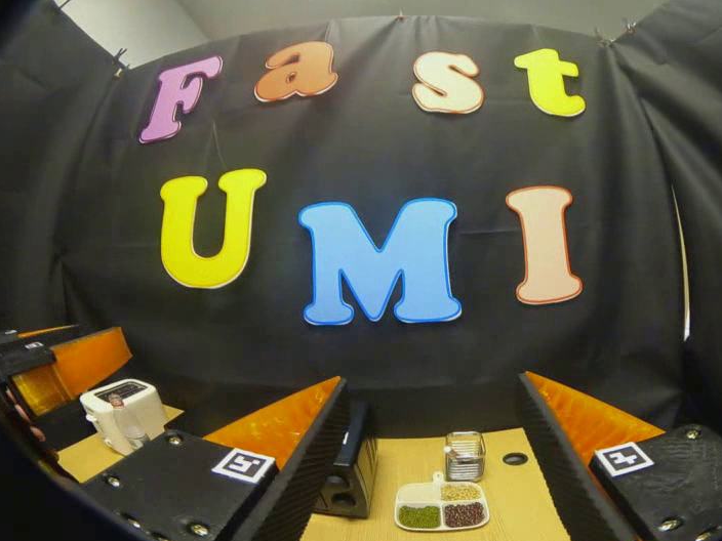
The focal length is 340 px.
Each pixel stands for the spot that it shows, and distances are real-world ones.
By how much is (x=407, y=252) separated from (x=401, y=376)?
31.0 centimetres

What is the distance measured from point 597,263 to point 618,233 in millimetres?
106

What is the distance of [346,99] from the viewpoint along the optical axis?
0.68 metres

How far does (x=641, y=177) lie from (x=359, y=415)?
34.83 inches

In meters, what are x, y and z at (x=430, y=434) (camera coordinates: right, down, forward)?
(0.144, 0.454, 0.688)

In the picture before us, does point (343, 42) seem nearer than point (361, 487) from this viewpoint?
No

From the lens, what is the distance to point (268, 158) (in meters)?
0.70

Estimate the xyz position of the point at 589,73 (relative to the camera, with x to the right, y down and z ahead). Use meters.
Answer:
(0.626, -0.646, 0.603)

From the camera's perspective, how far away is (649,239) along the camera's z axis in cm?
55.3

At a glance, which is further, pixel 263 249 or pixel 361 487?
pixel 263 249

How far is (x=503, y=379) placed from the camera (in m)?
0.66

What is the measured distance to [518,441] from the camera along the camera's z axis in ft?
2.00

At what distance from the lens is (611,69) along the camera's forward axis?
57.1cm

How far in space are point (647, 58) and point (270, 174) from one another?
1.14 meters

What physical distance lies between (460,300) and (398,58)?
69.9 centimetres

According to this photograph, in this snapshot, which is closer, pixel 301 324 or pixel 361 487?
pixel 361 487

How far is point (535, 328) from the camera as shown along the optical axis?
0.64 m

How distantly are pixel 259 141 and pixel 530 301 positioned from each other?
0.74 metres

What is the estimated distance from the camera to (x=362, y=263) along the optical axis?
0.68m

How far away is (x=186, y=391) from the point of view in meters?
0.74

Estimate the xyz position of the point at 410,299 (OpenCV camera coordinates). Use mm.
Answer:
(101, 69, 667)
